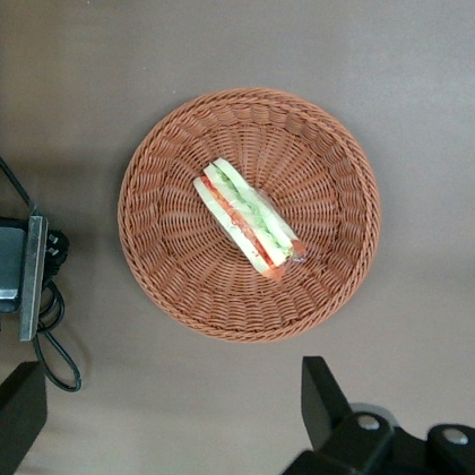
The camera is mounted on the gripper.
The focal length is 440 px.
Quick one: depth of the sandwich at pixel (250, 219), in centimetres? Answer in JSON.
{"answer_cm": 44.7}

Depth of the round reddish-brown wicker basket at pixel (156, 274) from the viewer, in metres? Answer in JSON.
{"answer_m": 0.527}

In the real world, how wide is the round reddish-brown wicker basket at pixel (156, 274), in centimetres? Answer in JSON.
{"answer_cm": 29.4}

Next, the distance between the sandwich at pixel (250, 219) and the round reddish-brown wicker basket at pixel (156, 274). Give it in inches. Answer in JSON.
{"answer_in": 6.0}

